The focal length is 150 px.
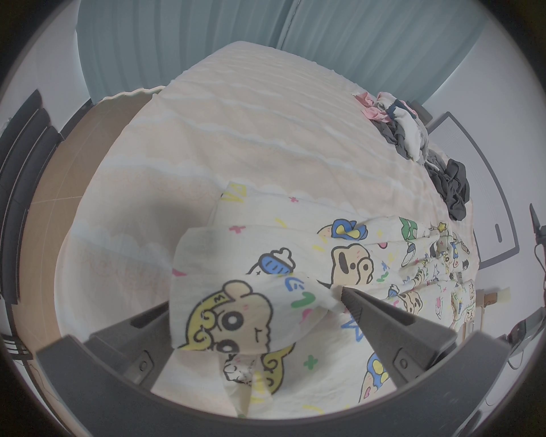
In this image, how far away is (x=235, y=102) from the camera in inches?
7.32

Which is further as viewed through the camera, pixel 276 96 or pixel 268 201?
pixel 276 96

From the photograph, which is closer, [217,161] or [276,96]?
[217,161]

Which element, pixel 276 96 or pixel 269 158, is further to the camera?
pixel 276 96

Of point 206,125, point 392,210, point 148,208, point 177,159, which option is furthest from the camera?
point 392,210

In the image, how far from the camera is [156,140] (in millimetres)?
123

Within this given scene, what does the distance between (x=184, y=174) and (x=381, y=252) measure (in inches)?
7.60

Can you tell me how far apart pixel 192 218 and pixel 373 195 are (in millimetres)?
222

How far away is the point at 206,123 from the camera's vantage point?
152 mm

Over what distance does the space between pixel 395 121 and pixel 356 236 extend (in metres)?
0.49

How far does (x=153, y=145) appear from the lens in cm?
12.0

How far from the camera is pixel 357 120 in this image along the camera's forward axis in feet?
0.99

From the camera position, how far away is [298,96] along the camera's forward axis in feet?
0.84

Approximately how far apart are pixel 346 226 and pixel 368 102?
0.63 metres

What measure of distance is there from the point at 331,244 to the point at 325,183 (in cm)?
9.0

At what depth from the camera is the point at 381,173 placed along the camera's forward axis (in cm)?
21.7

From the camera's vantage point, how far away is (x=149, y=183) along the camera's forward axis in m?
0.10

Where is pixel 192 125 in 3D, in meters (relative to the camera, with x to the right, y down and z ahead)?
(-0.094, -0.109, 0.144)

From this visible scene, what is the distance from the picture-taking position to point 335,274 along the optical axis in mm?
90

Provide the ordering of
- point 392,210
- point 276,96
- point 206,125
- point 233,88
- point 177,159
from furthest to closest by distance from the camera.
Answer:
1. point 276,96
2. point 233,88
3. point 392,210
4. point 206,125
5. point 177,159

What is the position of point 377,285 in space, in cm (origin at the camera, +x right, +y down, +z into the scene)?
(8.1, 5.1, 9.3)

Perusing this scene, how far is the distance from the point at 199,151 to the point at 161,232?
3.42 inches

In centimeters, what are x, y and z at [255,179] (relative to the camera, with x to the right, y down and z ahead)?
(-1.7, -3.6, 13.6)
